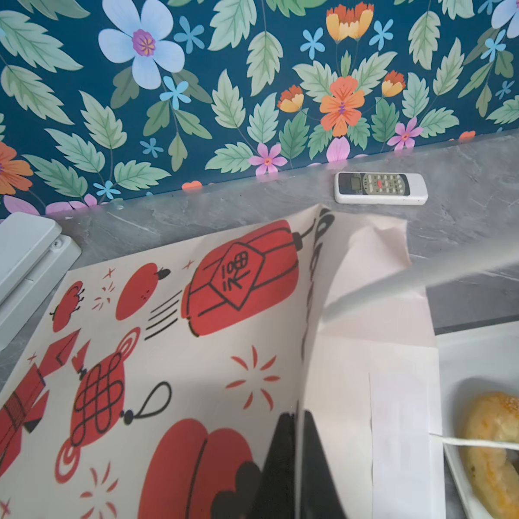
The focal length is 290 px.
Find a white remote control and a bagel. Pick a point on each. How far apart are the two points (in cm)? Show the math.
White remote control: pixel (359, 188), depth ≈ 42.3 cm
Bagel: pixel (503, 418), depth ≈ 24.0 cm
Difference in the image plane ≈ 23.7 cm
Depth difference = 42.3 - 24.0 = 18.3 cm
Distance = √(difference in the image plane² + depth difference²) = √(23.7² + 18.3²) = 29.9 cm
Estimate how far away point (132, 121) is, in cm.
38.6
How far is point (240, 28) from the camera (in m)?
0.342
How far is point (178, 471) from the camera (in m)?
0.115
